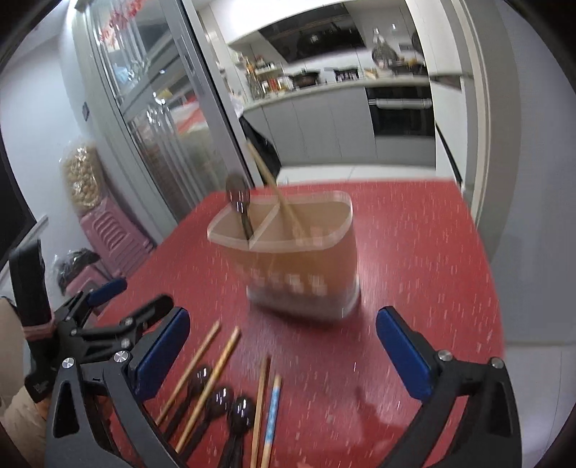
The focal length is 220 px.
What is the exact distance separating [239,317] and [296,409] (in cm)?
15.8

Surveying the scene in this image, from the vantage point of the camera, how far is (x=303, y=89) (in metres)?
1.751

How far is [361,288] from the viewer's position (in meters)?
0.281

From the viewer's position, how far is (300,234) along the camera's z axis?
252 mm

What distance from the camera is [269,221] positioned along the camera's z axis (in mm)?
237

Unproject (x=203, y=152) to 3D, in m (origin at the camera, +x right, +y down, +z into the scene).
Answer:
(-0.319, -0.382, 0.804)

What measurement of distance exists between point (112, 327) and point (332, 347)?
0.725 feet

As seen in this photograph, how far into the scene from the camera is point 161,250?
557mm

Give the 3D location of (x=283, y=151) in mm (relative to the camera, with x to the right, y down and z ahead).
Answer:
(12, -1003, 2203)

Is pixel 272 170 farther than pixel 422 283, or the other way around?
pixel 272 170

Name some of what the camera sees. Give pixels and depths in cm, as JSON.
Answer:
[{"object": "dark spoon", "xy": [239, 202], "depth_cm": 27.0}, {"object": "wooden chopstick", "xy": [281, 197], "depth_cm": 24.8}, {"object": "translucent beige utensil holder", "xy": [299, 256], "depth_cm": 18.8}, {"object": "red speckled table", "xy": [414, 252], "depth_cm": 29.3}]

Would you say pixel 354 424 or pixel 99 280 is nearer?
pixel 354 424

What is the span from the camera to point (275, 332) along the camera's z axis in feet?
0.890

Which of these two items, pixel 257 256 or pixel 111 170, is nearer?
pixel 257 256

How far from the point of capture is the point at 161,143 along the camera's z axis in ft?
2.529

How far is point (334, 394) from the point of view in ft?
0.615

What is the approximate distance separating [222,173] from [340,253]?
2.702ft

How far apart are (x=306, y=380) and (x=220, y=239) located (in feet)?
0.590
